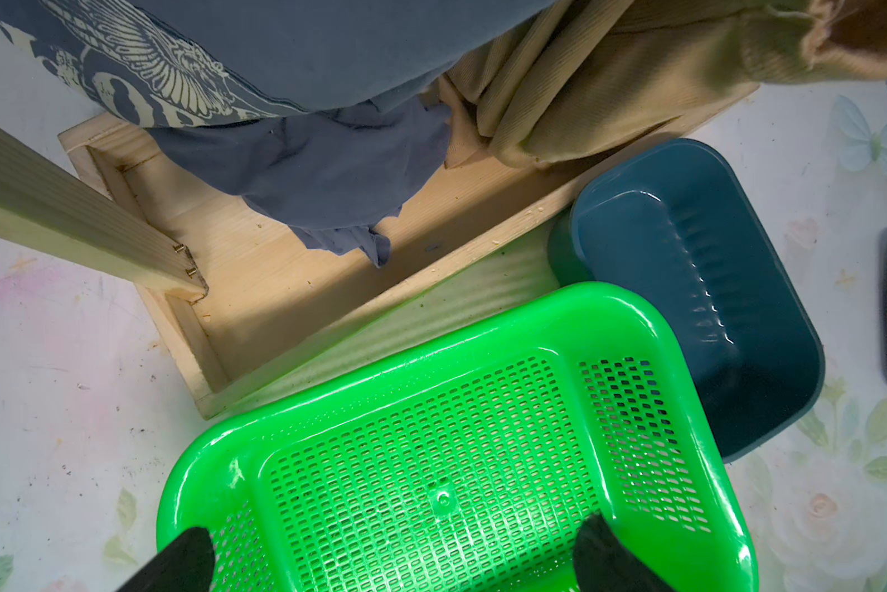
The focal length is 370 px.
How far is the green basket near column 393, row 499 from the end effector fingertips?
Looks like 25.8 centimeters.
